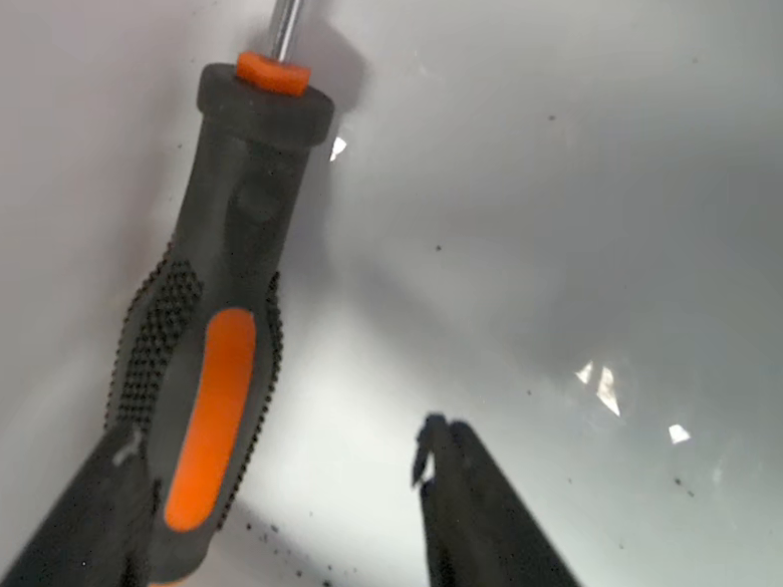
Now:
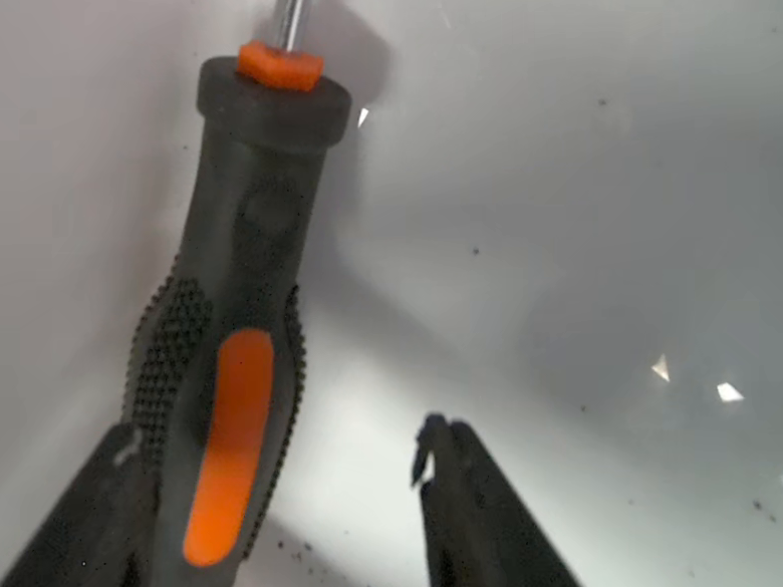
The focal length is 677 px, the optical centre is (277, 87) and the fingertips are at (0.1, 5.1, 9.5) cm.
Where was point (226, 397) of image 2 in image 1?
[211, 374]
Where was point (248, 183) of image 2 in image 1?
[241, 174]
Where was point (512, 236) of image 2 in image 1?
[474, 236]
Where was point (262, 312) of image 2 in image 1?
[247, 295]
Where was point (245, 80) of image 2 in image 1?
[242, 83]
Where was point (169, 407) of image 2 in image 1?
[159, 379]
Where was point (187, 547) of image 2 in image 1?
[167, 514]
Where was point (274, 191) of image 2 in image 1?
[263, 183]
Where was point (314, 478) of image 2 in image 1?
[283, 460]
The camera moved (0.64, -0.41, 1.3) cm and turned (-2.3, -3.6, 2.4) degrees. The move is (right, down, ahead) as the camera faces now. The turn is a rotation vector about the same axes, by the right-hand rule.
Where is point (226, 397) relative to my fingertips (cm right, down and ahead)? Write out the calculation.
In image 1: (211, 374)
Lens distortion: small
Corrected for the turn = (211, 374) rotated by (2.3, 3.6, -2.4) degrees = (266, 343)
Disparity in y = 343 - 397 = -54 px
Pixels from centre = 343 - 87 = 256 px
Depth = (focal length × move down - pixels from centre × move ahead) / disparity = (677 × (-0.41) - 256 × 1.3) / (-54) = (-277.57 - 332.8) / (-54) = -610.37 / (-54) = 11.3 cm
Right of the camera ≈ -0.9 cm
Down from the camera ≈ 4.8 cm
From the fingertips = (right, down, depth) - fingertips = (-0.9, 4.8, 11.3) - (0.1, 5.1, 9.5) = (-1.0, -0.3, 1.8) cm
Would closing now pinch that exact spot? no
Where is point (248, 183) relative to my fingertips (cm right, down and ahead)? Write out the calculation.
In image 1: (241, 174)
Lens distortion: small
Corrected for the turn = (241, 174) rotated by (2.3, 3.6, -2.4) degrees = (287, 147)
Disparity in x = 287 - 248 = 39 px
Pixels from centre = 287 - 277 = 10 px
Depth = (focal length × move right - pixels from centre × move ahead) / disparity = (677 × 0.64 - 10 × 1.3) / 39 = (433.28 - 13) / 39 = 420.28 / 39 = 10.8 cm
Right of the camera = (x - centre x) × depth / focal length = (248 - 277) × 10.8 / 677 = -0.5 cm
Down from the camera = (y - centre y) × depth / focal length = (183 - 87) × 10.8 / 677 = 1.5 cm
From the fingertips = (right, down, depth) - fingertips = (-0.5, 1.5, 10.8) - (0.1, 5.1, 9.5) = (-0.6, -3.6, 1.3) cm
Would closing now pinch that exact spot? no
